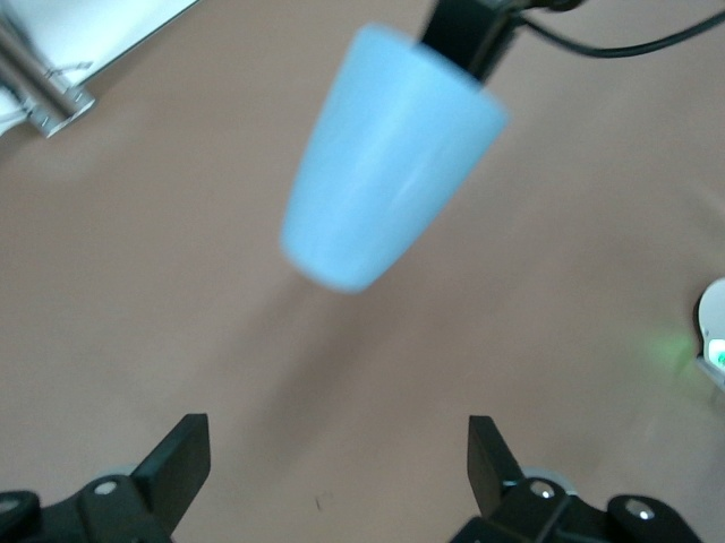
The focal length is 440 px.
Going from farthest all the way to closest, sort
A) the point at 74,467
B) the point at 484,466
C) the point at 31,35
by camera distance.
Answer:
the point at 31,35
the point at 74,467
the point at 484,466

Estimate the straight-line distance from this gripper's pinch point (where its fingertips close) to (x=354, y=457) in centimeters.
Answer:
49.1

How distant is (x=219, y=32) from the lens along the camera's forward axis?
687 millimetres

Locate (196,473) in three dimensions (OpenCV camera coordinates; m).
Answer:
(-0.055, 0.064, 0.141)

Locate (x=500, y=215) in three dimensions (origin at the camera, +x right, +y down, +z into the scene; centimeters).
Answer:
(21.5, -9.8, 70.4)

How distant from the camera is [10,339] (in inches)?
22.78

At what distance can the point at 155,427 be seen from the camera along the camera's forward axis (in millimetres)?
586

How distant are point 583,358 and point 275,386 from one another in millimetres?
475

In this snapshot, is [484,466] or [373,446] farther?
[373,446]

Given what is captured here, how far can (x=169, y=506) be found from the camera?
0.399 ft

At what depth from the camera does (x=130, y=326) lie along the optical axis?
1.977 feet

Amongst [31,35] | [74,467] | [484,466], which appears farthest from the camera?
[31,35]

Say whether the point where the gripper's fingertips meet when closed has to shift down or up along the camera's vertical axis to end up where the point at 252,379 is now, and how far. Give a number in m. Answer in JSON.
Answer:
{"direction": "down", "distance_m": 0.082}

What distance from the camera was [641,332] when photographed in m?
0.71

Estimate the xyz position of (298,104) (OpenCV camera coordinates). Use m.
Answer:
(-0.106, -0.270, 0.687)

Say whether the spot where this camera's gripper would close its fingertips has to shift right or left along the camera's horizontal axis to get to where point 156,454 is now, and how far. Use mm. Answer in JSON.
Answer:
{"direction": "left", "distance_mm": 48}

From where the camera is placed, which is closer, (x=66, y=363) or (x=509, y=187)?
(x=66, y=363)

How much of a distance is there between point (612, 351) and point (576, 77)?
0.48 m

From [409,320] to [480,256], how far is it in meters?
0.15

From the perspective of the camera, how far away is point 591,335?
2.276ft

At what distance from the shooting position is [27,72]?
1.950 feet

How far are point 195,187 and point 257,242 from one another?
12.4cm

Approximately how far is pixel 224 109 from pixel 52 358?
1.403 ft

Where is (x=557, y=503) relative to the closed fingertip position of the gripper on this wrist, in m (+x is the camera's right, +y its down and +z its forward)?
(0.054, -0.010, -0.065)

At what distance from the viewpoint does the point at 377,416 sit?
629 millimetres

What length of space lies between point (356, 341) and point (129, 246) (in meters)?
0.35
